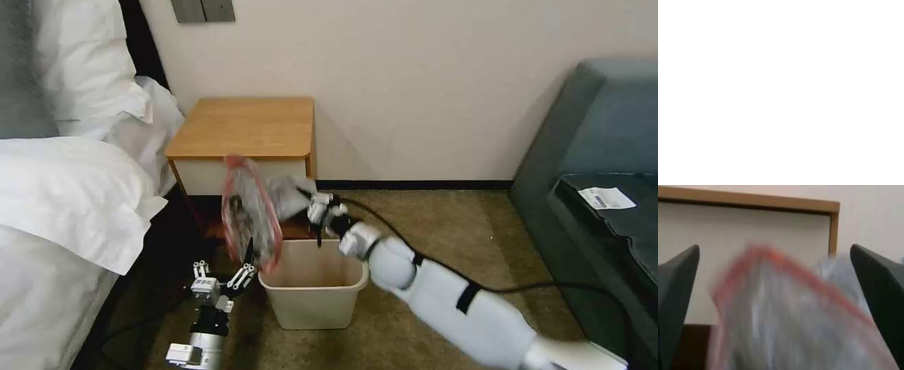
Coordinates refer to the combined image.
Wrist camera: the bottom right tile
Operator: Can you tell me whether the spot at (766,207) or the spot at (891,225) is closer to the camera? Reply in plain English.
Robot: Out of the spot at (766,207) and the spot at (891,225), closest to the camera is the spot at (766,207).
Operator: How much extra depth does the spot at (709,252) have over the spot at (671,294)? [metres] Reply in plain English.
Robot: The difference in camera distance, the spot at (709,252) minus the spot at (671,294), is 0.263 metres.
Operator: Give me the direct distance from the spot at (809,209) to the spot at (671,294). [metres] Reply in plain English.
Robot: The distance separating the spot at (809,209) and the spot at (671,294) is roughly 0.298 metres.
